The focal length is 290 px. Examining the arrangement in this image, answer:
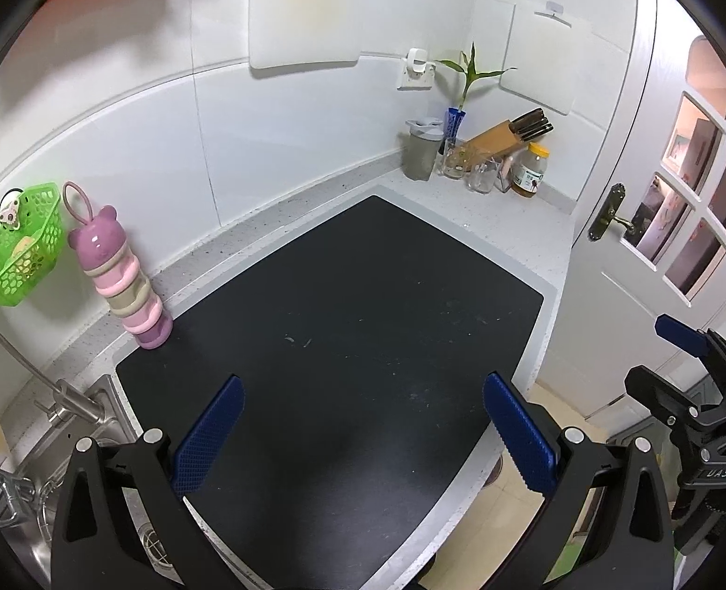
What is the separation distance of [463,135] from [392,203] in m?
0.51

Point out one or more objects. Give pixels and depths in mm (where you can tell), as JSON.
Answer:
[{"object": "sink", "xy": [56, 451]}, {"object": "black mat", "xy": [352, 329], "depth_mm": 410}]

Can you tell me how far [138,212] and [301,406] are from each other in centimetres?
34.4

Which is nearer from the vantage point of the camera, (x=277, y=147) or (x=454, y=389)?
(x=454, y=389)

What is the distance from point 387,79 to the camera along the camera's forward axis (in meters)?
0.52

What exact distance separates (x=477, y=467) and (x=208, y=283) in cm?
49.0

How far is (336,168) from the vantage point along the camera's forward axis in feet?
1.93

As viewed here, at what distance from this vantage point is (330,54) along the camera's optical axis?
365 mm

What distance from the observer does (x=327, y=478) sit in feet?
0.91

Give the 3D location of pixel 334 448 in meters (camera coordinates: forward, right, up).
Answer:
(0.300, -0.033, -0.179)

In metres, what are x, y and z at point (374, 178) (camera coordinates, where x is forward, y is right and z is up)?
(0.704, 0.031, 0.303)

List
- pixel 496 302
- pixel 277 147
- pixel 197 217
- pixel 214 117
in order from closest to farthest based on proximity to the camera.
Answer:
pixel 214 117 → pixel 197 217 → pixel 277 147 → pixel 496 302

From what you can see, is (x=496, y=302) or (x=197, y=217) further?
(x=496, y=302)

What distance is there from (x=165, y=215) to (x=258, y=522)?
0.42m

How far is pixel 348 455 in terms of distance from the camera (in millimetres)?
296

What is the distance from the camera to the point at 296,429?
0.31m

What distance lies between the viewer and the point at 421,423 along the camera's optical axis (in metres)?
0.33

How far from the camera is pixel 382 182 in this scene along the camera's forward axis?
0.70 m
